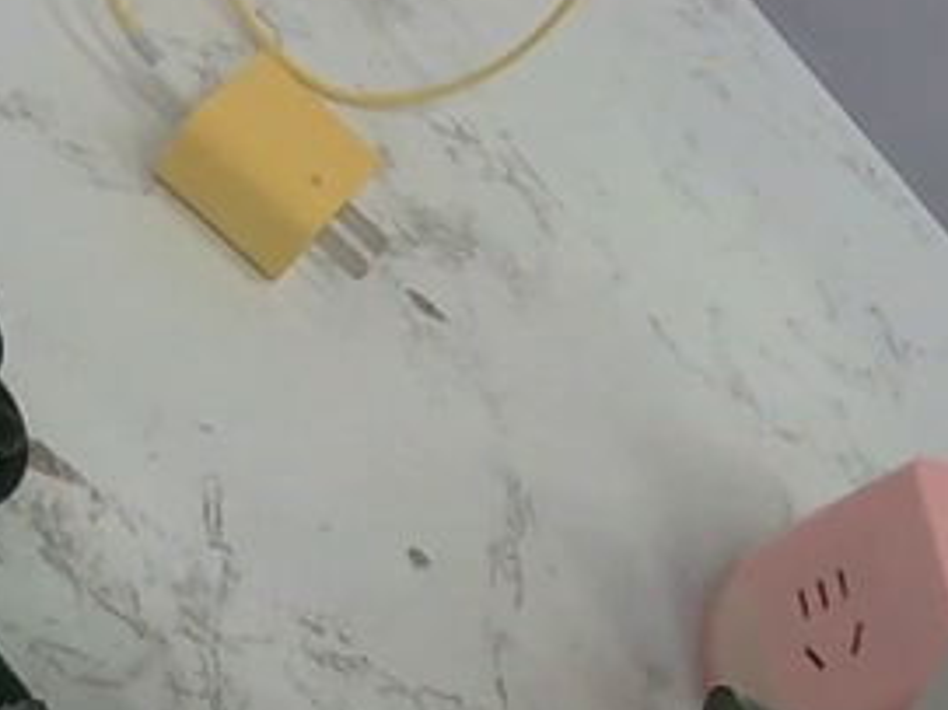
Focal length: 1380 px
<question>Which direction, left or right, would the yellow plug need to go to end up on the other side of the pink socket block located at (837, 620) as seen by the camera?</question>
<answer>right</answer>
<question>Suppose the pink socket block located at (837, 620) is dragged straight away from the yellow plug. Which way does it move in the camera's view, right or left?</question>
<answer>right</answer>
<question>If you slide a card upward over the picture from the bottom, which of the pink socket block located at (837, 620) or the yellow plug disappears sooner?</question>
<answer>the pink socket block</answer>
